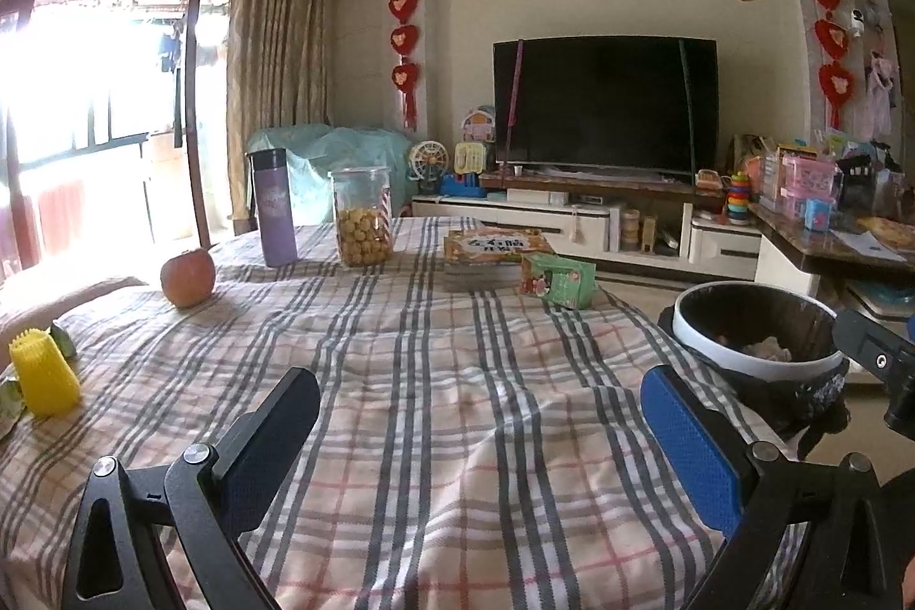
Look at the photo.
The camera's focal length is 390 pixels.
<question>Would the green snack box at (564,282) make it through a 2 centimetres-wide passage? Reply YES or NO.</question>
<answer>NO</answer>
<question>Which is further off, the green snack box at (564,282) or the purple bottle at (271,181)? Reply in plain English.</question>
<answer>Of the pair the green snack box at (564,282) and the purple bottle at (271,181), the one farther out is the purple bottle.</answer>
